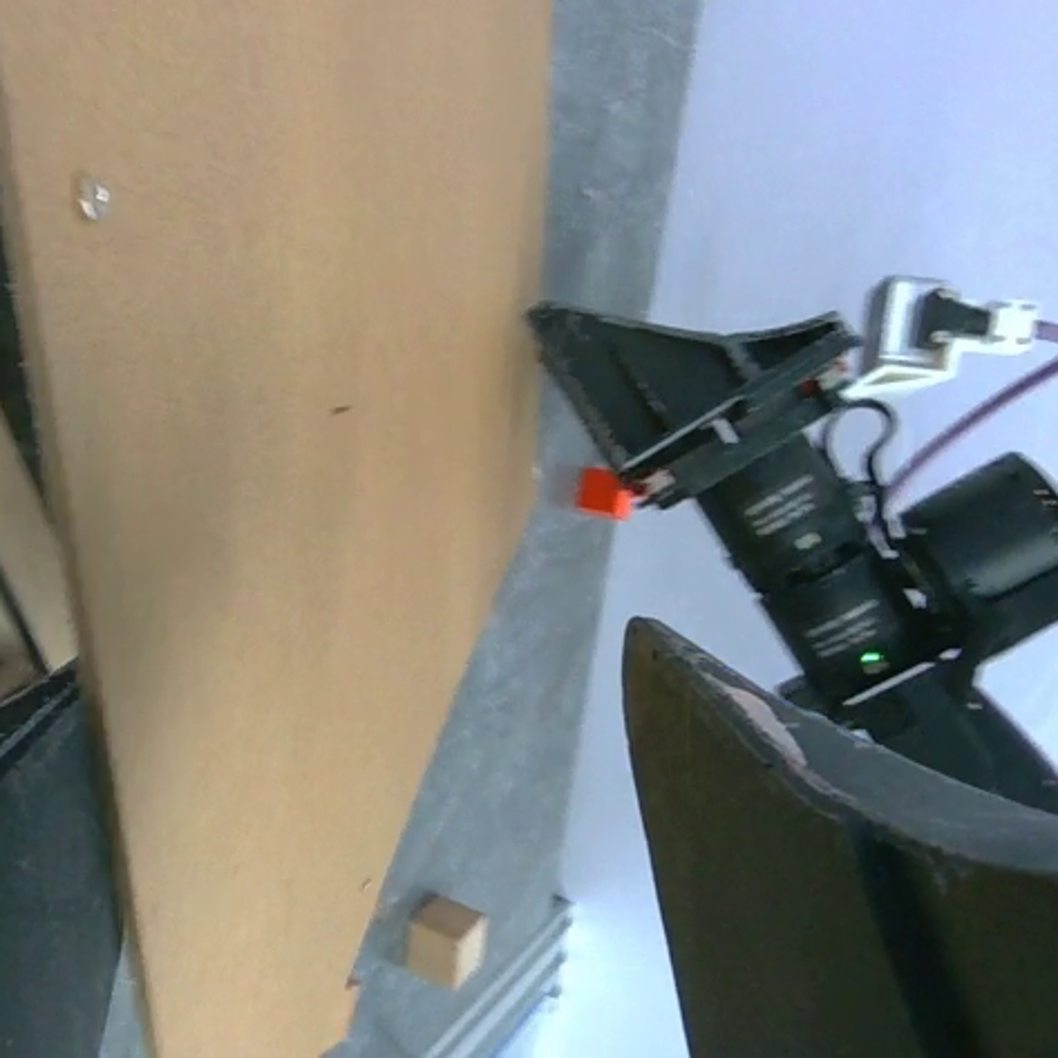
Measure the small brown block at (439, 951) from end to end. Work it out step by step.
Physical size ≈ 3.8 cm
Edge pixels: (427, 977), (462, 907)
Size in the image = √((462 − 427)² + (977 − 907)²) = 78 px
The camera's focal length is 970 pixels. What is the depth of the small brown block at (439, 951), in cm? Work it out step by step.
Distance from the camera = focal length × physical size / size in the image = 970 × 3.8 / 78 = 47.3 cm
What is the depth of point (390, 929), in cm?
47.2
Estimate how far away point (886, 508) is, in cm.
41.8
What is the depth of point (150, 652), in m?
0.121
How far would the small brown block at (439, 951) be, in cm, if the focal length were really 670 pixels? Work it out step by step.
Distance from the camera = focal length × physical size / size in the image = 670 × 3.8 / 78 = 32.6 cm
